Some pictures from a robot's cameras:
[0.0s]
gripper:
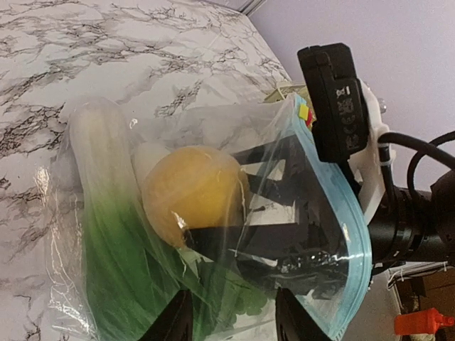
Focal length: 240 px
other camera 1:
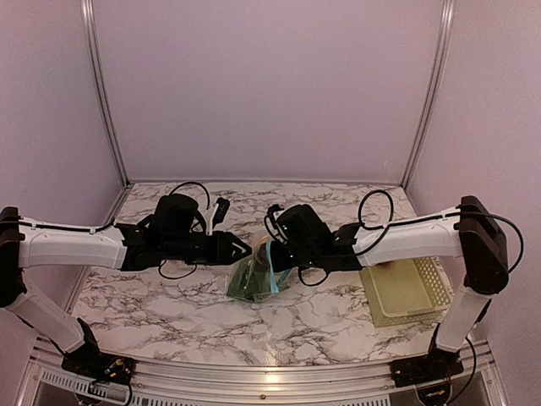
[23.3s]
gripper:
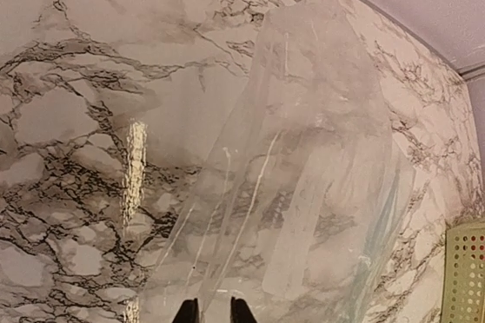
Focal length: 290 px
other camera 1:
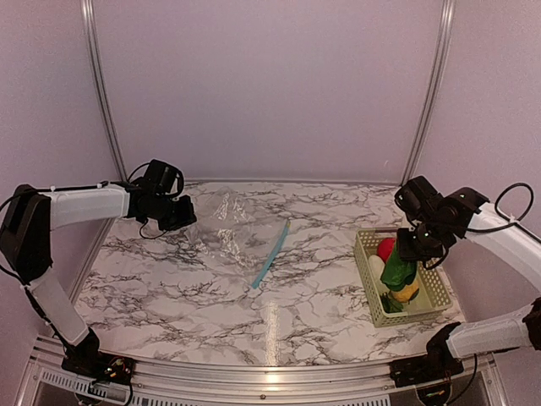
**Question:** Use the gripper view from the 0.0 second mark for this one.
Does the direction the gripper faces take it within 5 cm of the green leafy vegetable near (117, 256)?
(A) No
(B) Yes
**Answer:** A

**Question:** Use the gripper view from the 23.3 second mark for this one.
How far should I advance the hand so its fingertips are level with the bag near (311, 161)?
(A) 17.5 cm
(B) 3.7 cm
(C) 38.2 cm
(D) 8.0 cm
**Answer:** A

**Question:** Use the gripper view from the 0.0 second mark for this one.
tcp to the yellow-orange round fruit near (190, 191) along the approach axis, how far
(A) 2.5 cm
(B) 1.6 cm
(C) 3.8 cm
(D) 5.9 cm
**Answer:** D

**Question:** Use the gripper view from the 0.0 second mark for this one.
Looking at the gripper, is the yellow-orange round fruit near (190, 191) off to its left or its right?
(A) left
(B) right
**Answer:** A

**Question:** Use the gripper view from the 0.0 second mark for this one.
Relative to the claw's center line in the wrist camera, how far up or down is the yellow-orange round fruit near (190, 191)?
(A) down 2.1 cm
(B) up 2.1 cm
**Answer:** B

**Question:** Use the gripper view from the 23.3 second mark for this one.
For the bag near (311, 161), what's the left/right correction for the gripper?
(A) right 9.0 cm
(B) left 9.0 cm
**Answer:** A

